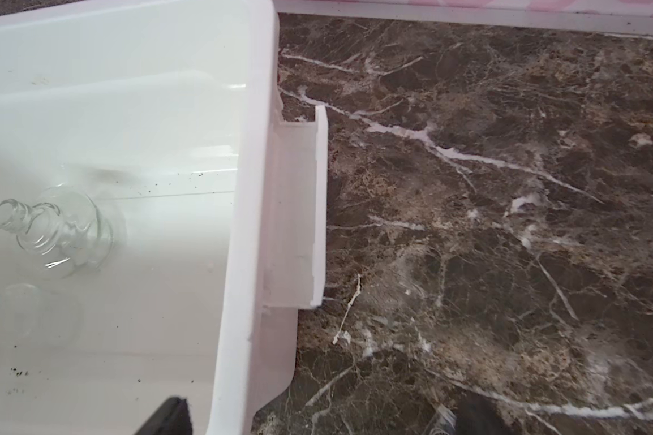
Prompt: Q: in the tool frame, how should the end effector translate to align with the bin at column 249, row 155? Use a full sentence.
Response: The gripper is lined up with the bin at column 249, row 155 once it moves 2.9 cm left and 2.9 cm up.

Prompt: Can you tell how far the bin at column 249, row 155 is from the camera? Use a full sentence.
Response: The bin at column 249, row 155 has a depth from the camera of 16.8 cm.

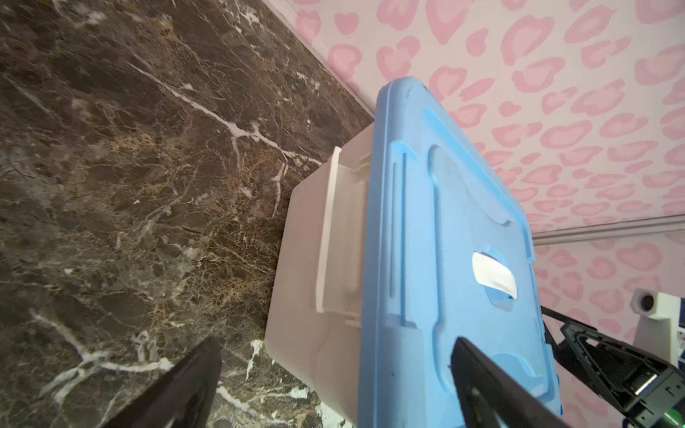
Prompt: Q: in the tool frame, how should the end effector translate to align with the lid at column 444, row 222? Use a full sentence.
Response: The gripper is lined up with the lid at column 444, row 222 once it moves 8.4 cm right and 0.3 cm up.

Prompt: Can you tell how far the lid at column 444, row 222 is from the camera? Use a full sentence.
Response: The lid at column 444, row 222 has a depth from the camera of 17.7 cm.

